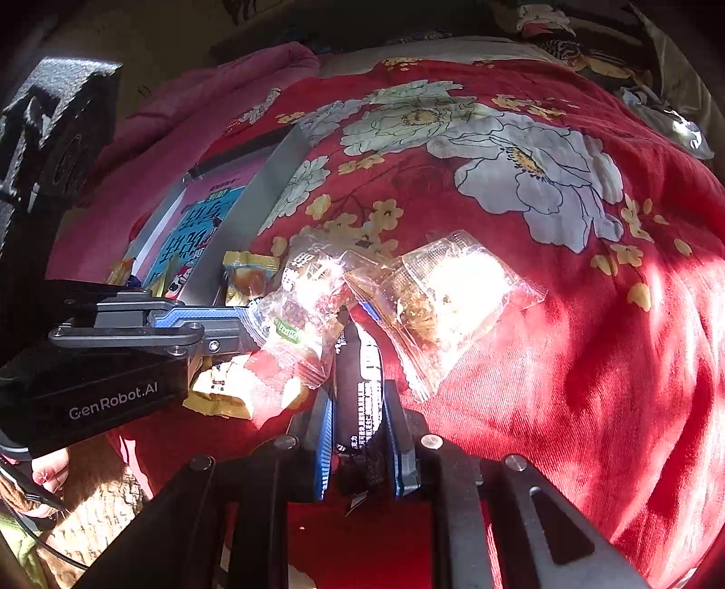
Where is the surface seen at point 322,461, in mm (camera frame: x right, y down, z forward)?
(-11, 43, 75)

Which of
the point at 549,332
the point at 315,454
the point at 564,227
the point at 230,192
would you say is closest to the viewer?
the point at 315,454

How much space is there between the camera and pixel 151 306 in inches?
4.66

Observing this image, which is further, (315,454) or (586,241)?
(586,241)

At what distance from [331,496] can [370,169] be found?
20.2 centimetres

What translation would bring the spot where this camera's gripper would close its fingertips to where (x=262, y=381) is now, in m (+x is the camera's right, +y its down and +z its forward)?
(-0.053, -0.002, 0.012)

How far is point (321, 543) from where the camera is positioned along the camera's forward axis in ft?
0.289

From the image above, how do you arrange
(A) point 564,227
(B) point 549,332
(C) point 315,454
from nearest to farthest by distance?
(C) point 315,454 → (B) point 549,332 → (A) point 564,227

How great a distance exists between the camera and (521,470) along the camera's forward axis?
61 millimetres

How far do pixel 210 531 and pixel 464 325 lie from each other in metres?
0.106

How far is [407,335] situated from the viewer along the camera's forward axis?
10.4 cm

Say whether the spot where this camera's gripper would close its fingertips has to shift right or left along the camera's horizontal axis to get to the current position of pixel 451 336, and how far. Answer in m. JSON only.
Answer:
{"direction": "right", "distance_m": 0.033}

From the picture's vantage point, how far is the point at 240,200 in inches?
7.78

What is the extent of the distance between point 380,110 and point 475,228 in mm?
236

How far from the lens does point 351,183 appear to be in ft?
0.603

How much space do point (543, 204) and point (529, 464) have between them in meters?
0.138

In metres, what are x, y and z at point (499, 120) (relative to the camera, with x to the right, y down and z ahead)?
(0.109, -0.154, 0.156)

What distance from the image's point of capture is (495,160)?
0.143 meters

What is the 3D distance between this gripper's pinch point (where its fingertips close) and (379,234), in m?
0.087

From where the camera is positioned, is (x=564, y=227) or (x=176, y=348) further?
(x=564, y=227)

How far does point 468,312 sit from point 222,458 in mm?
142

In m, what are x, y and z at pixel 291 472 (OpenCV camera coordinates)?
(-0.019, 0.044, 0.068)

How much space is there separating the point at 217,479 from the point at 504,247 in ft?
0.508

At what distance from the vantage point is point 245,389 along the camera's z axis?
140mm

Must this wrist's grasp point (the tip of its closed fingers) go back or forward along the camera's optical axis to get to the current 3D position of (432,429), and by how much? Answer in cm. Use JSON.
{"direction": "back", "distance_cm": 3.1}

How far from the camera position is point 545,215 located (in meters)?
0.124

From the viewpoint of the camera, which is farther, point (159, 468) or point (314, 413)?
point (159, 468)
